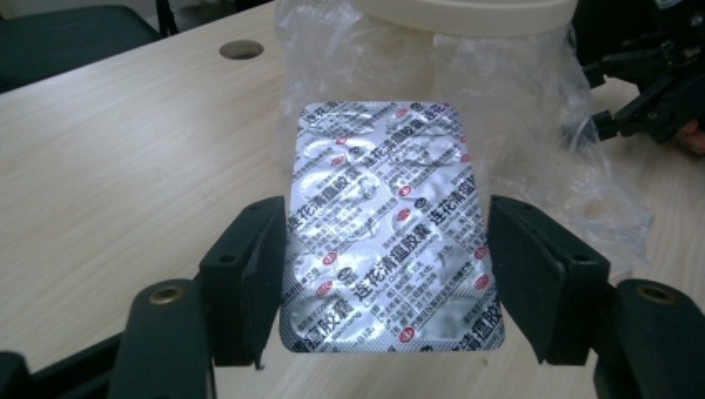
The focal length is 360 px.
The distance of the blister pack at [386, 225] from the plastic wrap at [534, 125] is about 0.155 m.
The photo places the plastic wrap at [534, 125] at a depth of 0.208 m.
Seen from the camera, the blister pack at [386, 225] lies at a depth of 0.097 m.
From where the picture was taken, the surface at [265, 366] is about 0.185 m away.
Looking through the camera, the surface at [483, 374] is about 0.188 m away.
